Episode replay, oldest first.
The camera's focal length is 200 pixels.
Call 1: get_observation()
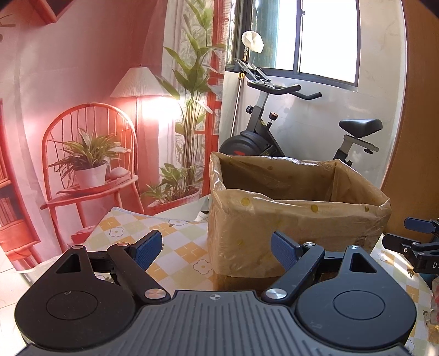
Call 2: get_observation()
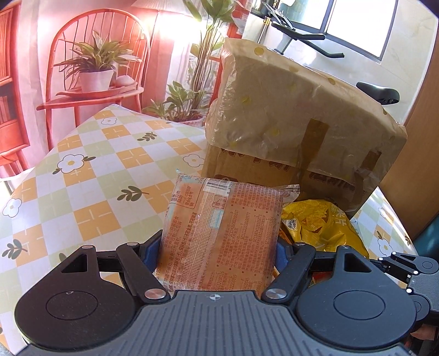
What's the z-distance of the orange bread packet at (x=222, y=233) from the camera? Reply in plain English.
Close to 5 in.
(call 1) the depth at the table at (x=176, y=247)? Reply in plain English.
The depth is 18 in.
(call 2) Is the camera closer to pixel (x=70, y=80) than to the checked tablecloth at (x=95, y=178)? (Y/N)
N.
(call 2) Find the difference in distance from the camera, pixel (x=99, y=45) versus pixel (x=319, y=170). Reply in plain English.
Pixel (x=99, y=45) sits 10 in further back.
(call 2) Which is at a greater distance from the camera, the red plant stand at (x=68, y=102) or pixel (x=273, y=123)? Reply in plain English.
That would be the red plant stand at (x=68, y=102).
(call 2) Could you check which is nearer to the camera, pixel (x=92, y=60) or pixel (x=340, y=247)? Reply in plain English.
Pixel (x=340, y=247), by the look of it.
